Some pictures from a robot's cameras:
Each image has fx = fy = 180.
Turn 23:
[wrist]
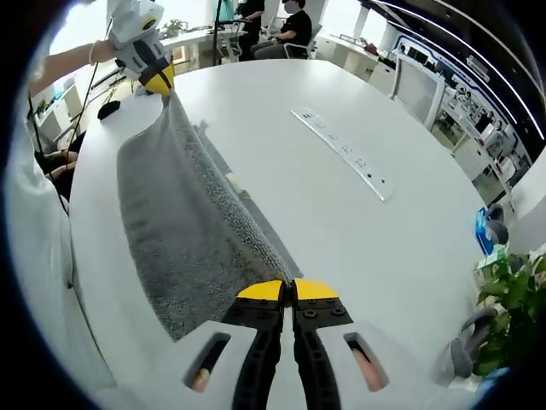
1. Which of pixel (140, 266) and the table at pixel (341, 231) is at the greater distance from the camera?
The table at pixel (341, 231)
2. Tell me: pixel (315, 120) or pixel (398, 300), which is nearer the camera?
Pixel (398, 300)
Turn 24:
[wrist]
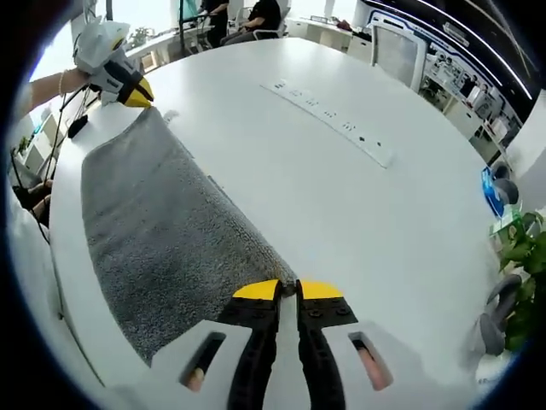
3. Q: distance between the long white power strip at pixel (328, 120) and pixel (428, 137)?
28.4 cm
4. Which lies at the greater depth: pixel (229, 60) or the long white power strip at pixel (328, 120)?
Pixel (229, 60)
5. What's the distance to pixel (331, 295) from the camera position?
8.5 cm
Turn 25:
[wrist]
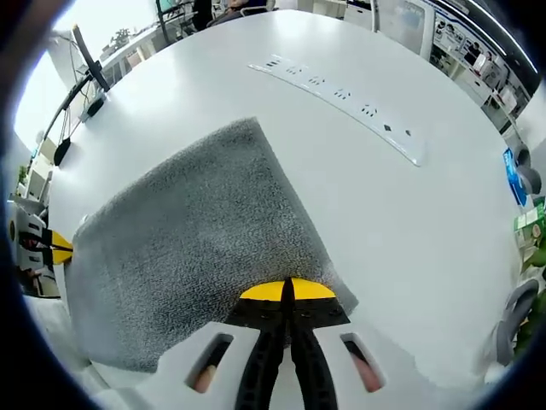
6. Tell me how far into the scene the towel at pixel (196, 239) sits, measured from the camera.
11.6 cm
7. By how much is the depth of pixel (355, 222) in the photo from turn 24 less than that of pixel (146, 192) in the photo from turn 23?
3.1 cm
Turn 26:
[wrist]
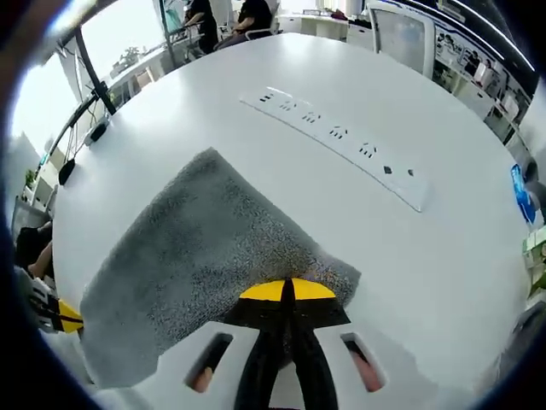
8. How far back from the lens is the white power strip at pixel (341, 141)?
19.7 cm
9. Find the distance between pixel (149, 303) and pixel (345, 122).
29.3 cm
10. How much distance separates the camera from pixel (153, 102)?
30.8 cm
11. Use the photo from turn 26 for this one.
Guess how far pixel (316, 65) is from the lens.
33.2 cm
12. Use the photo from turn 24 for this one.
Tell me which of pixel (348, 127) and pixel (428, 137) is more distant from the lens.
Pixel (428, 137)
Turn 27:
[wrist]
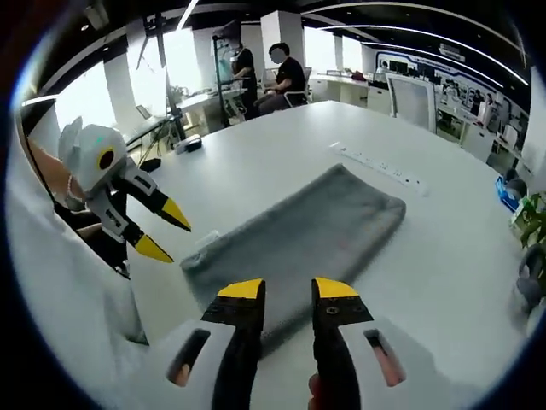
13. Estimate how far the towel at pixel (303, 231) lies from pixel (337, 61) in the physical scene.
628.3 cm
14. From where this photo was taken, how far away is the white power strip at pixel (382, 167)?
40.2 cm
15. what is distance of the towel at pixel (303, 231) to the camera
26.3 cm
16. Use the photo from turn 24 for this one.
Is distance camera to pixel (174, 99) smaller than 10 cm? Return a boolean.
False
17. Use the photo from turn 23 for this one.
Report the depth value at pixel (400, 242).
25.0 cm
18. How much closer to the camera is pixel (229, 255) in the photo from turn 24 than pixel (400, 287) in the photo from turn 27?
5.0 cm
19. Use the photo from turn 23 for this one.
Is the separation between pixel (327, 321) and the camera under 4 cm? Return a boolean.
False
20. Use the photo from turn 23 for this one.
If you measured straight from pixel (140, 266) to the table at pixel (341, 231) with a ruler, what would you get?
28.1 cm
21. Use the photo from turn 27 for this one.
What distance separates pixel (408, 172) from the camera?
38.2 cm
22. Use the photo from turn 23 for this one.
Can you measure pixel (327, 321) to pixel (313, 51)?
348.7 cm
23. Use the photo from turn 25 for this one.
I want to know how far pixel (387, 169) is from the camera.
16.0 cm
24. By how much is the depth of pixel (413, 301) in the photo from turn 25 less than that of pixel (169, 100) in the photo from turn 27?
58.6 cm
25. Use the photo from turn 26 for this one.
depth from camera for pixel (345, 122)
21.6 cm
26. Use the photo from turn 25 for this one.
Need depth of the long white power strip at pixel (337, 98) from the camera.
19.8 cm
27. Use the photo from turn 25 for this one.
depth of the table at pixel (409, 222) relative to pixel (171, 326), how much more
4.6 cm
